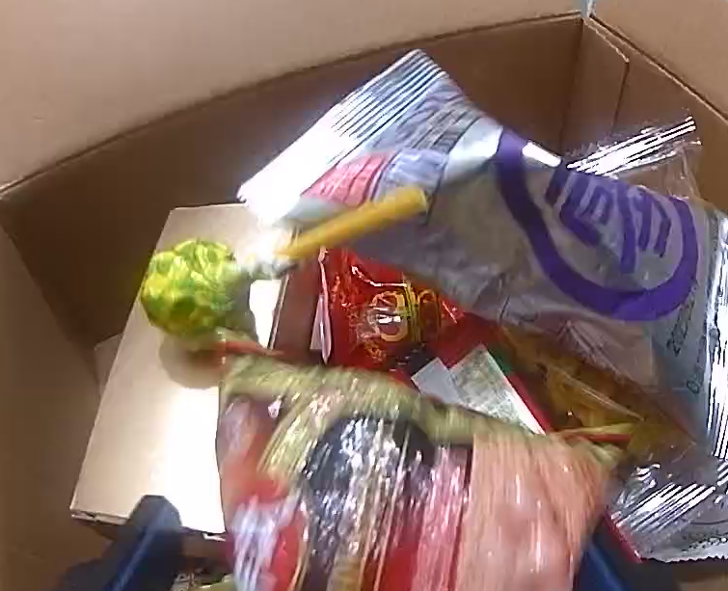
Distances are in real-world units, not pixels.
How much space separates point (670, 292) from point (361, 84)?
0.430ft

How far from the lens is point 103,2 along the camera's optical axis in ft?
0.56

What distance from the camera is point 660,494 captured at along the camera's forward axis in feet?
0.42

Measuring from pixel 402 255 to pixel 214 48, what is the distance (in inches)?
4.40

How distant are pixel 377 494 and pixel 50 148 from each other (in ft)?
0.50

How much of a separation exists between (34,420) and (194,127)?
4.13 inches

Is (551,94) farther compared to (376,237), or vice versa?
(551,94)

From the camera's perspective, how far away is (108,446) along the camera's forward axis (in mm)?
130

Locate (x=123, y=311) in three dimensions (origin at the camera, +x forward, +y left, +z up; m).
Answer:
(0.226, 0.097, -0.005)

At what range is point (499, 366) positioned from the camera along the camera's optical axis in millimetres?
148

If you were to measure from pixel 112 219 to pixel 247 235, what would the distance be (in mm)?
61

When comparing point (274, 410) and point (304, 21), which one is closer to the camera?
point (274, 410)

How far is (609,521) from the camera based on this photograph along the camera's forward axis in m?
0.10

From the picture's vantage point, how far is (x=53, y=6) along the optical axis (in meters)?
0.17

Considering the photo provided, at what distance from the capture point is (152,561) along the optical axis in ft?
0.30

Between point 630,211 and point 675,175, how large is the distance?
0.226 ft

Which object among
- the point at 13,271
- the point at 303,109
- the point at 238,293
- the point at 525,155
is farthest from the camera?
the point at 303,109

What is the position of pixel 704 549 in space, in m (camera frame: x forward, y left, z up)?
(0.140, -0.100, -0.072)

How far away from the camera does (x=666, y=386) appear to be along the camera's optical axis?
114 mm

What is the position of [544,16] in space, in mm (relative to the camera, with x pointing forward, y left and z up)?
(205, -69, 109)

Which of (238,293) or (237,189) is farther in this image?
(237,189)

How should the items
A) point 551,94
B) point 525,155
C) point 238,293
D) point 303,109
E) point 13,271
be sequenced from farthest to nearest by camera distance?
point 551,94
point 303,109
point 13,271
point 238,293
point 525,155

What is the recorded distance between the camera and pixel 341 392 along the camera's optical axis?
0.353 ft
